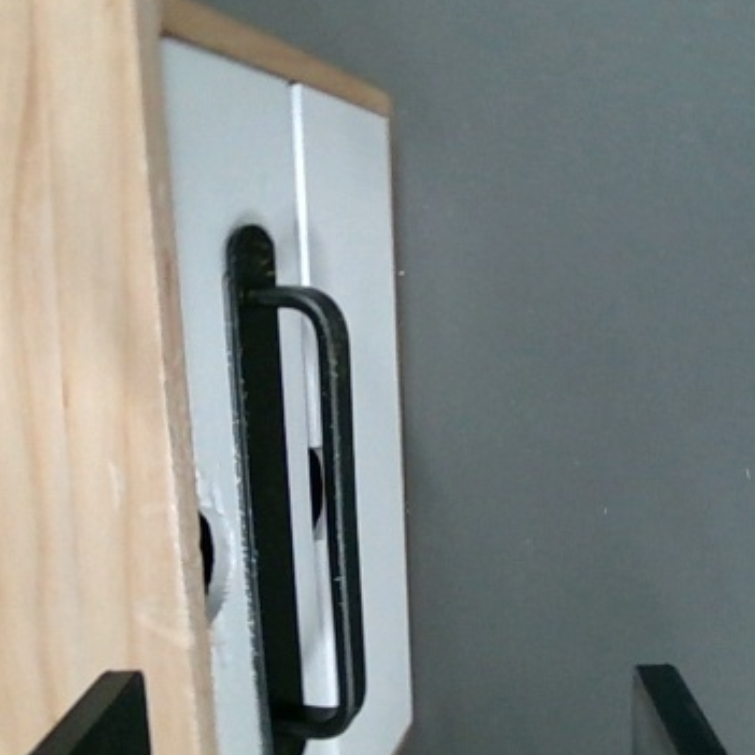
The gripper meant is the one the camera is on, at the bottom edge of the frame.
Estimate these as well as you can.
claw tip to the handle at (338,506) distance	0.126 m
